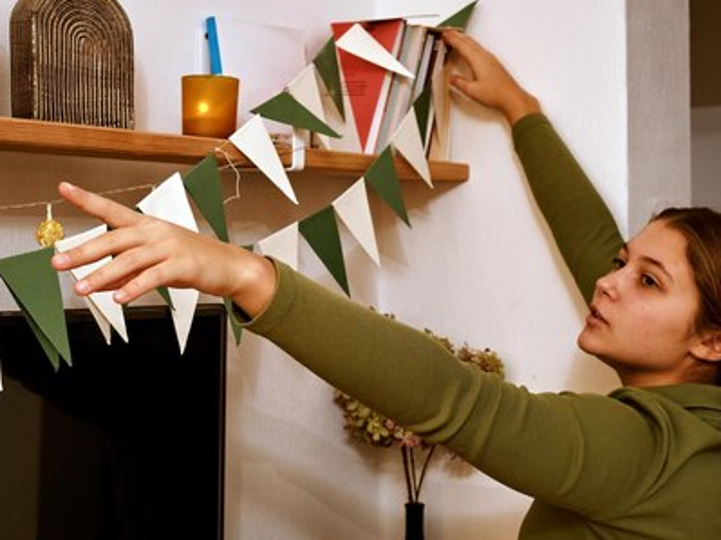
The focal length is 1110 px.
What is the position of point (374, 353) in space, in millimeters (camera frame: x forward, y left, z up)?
(1055, -14, -79)

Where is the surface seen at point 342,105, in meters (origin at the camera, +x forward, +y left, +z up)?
(1.89, 0.03, 0.28)

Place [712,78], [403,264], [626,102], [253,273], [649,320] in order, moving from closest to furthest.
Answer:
[253,273]
[649,320]
[626,102]
[403,264]
[712,78]

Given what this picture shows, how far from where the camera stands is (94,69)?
149 cm

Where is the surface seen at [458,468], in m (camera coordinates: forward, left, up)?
(2.01, -0.18, -0.36)

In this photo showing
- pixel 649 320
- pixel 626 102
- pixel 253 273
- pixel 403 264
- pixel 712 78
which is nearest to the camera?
pixel 253 273

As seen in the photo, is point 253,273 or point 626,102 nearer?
point 253,273

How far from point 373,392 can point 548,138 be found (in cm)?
87

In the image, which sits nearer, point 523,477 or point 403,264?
point 523,477

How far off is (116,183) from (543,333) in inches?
29.4

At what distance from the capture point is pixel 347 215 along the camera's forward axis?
170cm

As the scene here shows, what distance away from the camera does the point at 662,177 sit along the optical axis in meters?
1.83

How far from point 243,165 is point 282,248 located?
23 cm

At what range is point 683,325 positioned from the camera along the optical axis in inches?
56.1

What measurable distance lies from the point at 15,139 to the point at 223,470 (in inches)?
23.3

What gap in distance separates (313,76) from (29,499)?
79 centimetres

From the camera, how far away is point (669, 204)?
6.02 ft

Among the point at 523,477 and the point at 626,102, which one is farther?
the point at 626,102

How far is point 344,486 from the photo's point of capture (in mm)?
2085

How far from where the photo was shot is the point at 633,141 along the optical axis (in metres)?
1.78

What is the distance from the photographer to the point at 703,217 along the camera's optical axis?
1466 mm

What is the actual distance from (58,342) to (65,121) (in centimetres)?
37

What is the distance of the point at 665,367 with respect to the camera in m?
1.46
